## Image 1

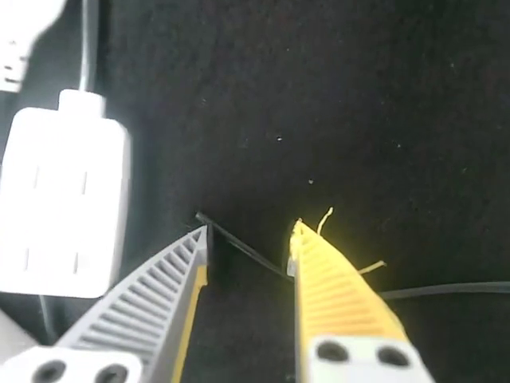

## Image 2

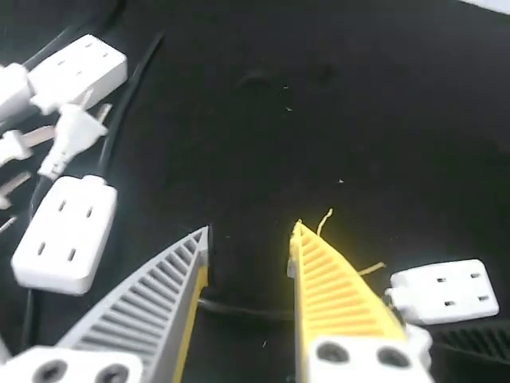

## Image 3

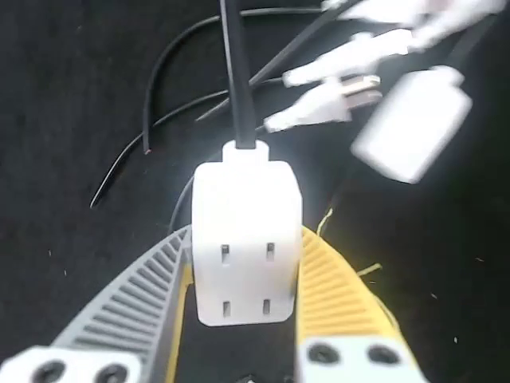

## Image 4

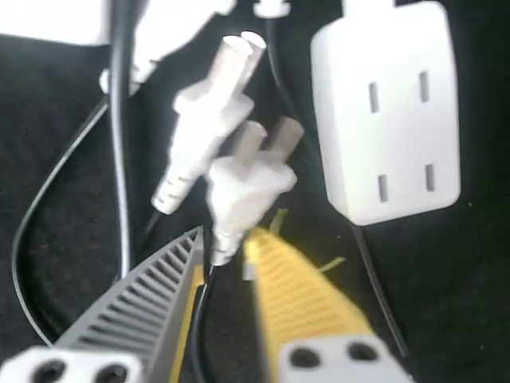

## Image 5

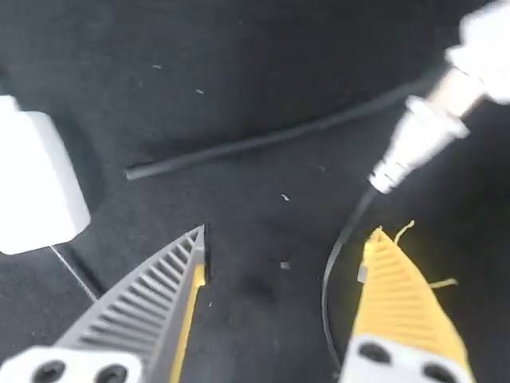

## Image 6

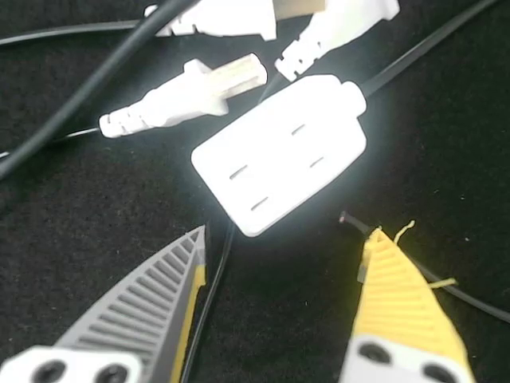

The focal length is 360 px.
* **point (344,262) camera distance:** 14 cm
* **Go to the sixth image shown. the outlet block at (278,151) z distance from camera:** 10 cm
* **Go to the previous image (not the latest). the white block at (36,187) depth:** 13 cm
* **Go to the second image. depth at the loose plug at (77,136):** 20 cm
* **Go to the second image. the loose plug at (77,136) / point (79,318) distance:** 10 cm
